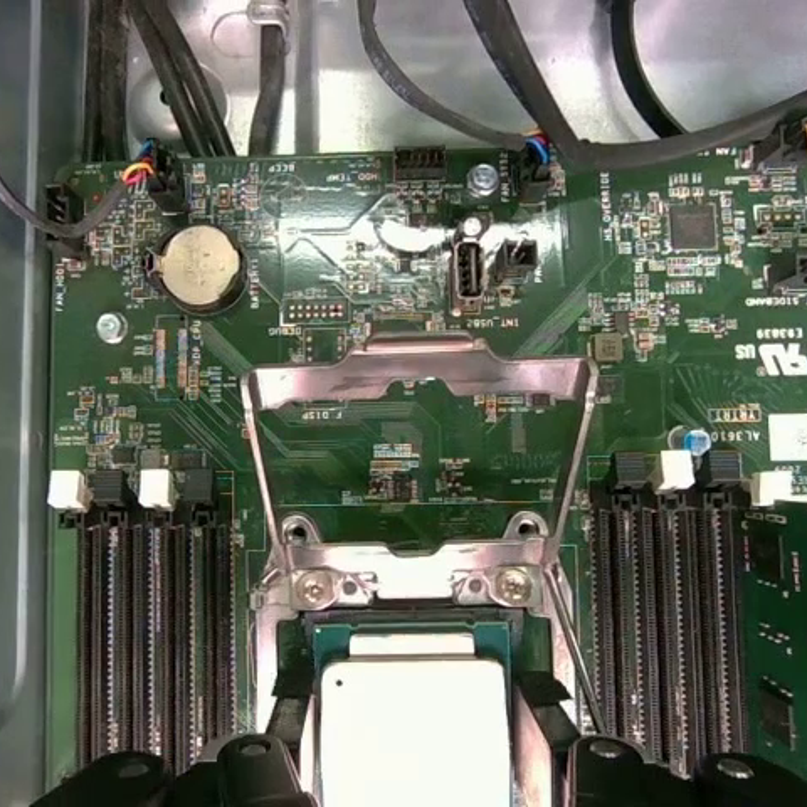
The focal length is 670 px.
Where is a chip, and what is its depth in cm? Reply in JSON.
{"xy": [691, 219], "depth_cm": 16.5}
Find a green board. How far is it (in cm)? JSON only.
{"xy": [416, 469], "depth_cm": 16.3}
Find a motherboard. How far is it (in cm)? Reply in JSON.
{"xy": [725, 290], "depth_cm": 16.4}
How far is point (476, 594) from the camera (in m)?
0.16
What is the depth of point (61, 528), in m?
0.15
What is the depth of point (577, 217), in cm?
16.6
